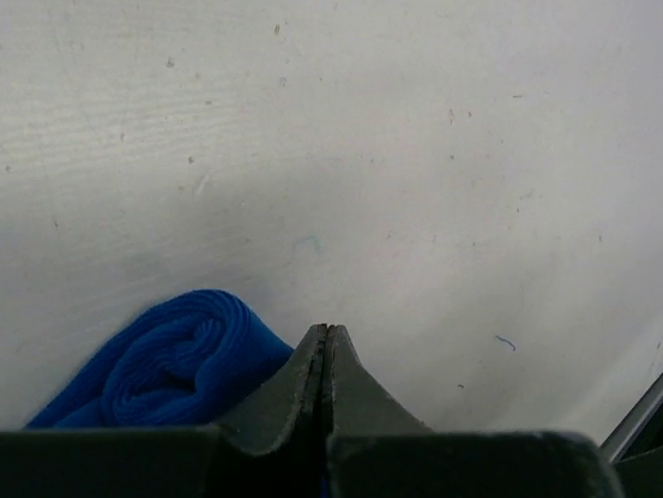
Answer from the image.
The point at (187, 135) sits 15.7 centimetres from the camera.
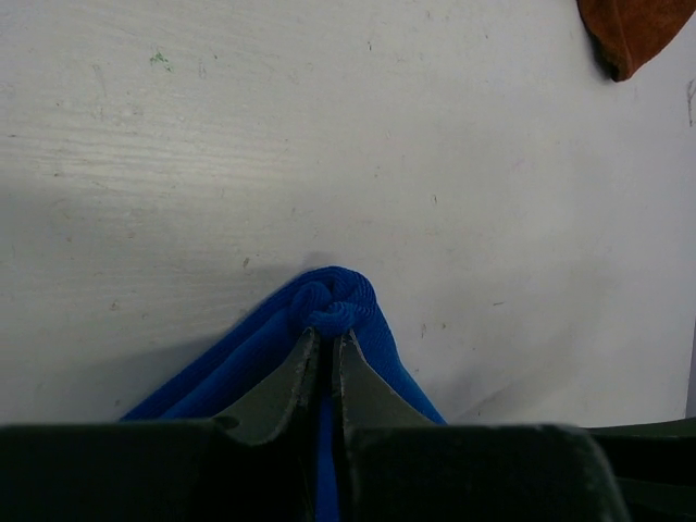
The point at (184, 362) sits 14.3 centimetres from the camera.
